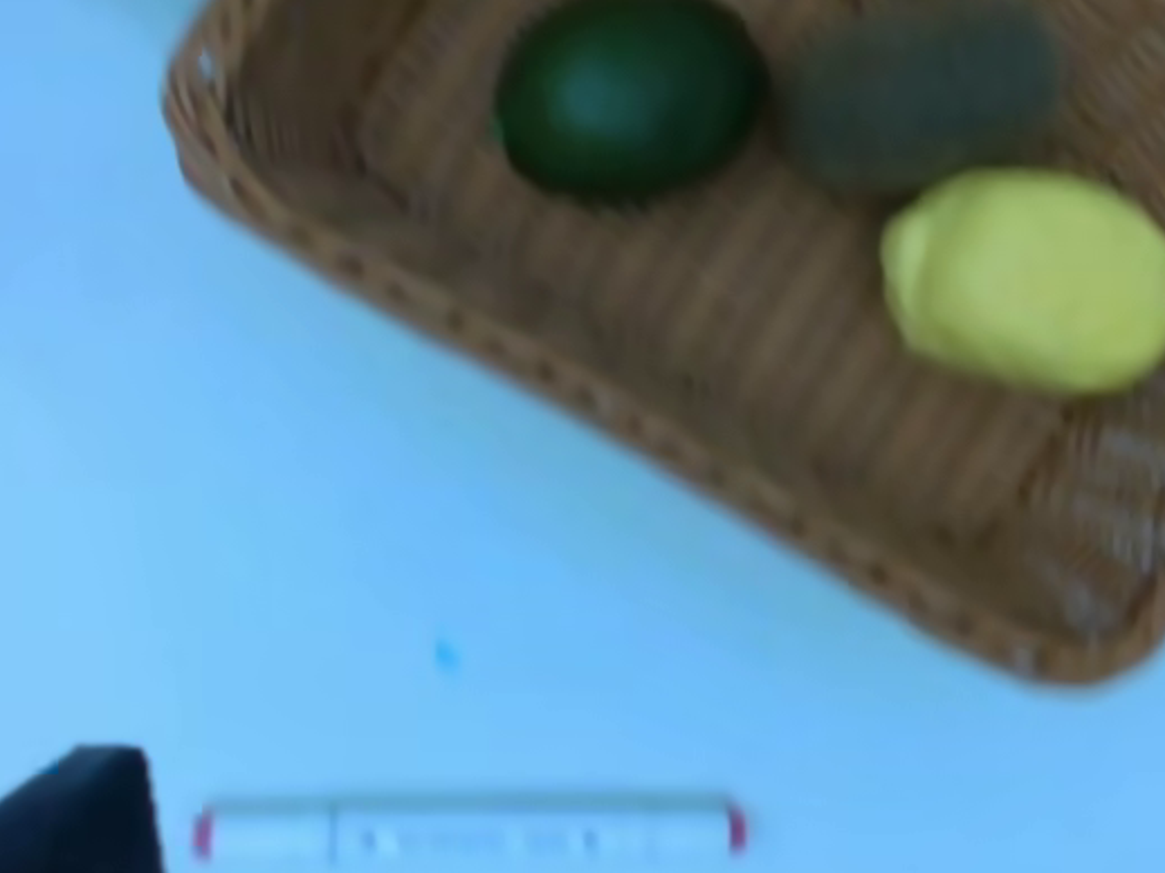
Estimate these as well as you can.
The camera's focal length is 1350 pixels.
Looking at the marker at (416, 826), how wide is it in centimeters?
1.8 centimetres.

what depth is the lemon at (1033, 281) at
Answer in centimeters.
36.6 centimetres.

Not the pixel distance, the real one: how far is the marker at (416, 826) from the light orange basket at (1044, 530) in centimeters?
20.7 centimetres.

